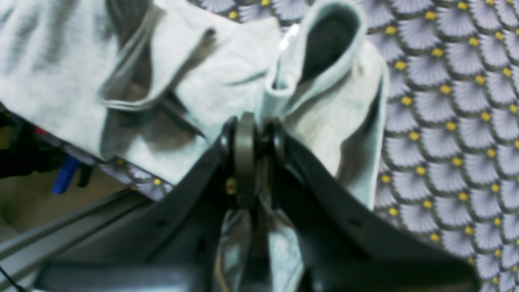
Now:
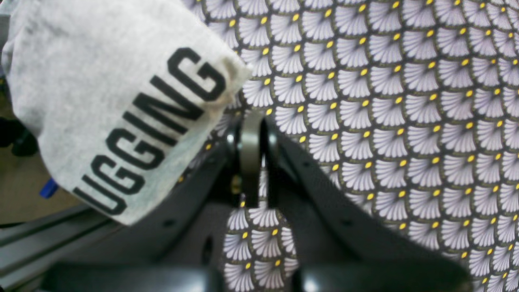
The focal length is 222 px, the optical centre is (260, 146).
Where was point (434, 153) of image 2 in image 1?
[437, 44]
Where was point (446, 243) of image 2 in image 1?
[469, 143]
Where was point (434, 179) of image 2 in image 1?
[442, 74]
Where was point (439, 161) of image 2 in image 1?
[445, 51]
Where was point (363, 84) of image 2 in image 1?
out of view
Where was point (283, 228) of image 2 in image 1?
hidden
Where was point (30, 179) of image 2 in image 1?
[66, 197]
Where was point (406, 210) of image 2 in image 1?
[417, 116]
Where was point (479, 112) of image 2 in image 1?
out of view
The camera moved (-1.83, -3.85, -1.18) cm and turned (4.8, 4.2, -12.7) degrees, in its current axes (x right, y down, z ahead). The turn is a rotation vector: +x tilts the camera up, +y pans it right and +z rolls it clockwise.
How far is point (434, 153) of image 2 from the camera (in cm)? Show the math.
Same point in image 1: (437, 44)
Lens distortion: small
Corrected for the turn = (437, 44) rotated by (-4.8, -4.2, 12.7) degrees = (422, 106)
Shift in y = 106 - 153 = -47 px
Pixels from centre = 106 - 146 = -40 px
Depth = (focal length · move down - pixels from centre · move ahead) / shift = (222 · (-3.85) - (-40) · (-1.18)) / (-47) = (-854.7 - 47.2) / (-47) = -901.9 / (-47) = 19.2 cm
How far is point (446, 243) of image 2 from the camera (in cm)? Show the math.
Same point in image 1: (469, 143)
Lens distortion: small
Corrected for the turn = (469, 143) rotated by (-4.8, -4.2, 12.7) degrees = (436, 203)
Shift in y = 203 - 243 = -40 px
Pixels from centre = 203 - 146 = 57 px
Depth = (focal length · move down - pixels from centre · move ahead) / shift = (222 · (-3.85) - 57 · (-1.18)) / (-40) = (-854.7 - (-67.26)) / (-40) = -787.44 / (-40) = 19.7 cm
